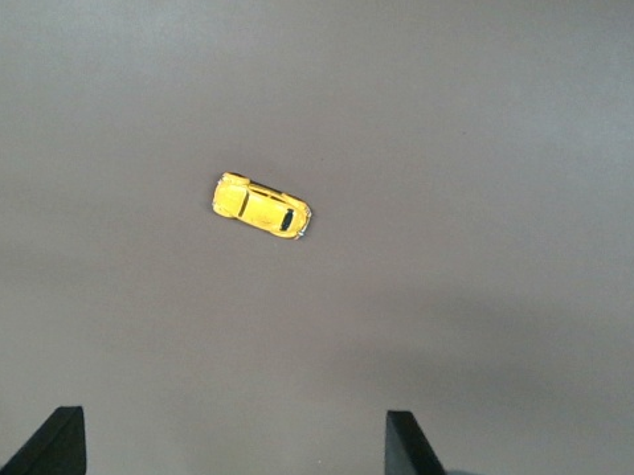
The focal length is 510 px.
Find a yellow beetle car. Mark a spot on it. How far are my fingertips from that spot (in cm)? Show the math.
Where the fingertips would meet: at (239, 421), depth ≈ 16.4 cm
Yellow beetle car: at (279, 213), depth ≈ 55.6 cm
Forward = object depth − fingertip depth = 55.6 − 16.4 = 39.2 cm
Right of the fingertips ≈ 1.8 cm
Down from the fingertips ≈ -8.3 cm
Total distance = √(forward² + right² + down²) = √(39.2² + 1.8² + (-8.3)²) = 40.1 cm
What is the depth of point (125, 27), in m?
0.555
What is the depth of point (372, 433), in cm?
63.5
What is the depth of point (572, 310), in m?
0.584
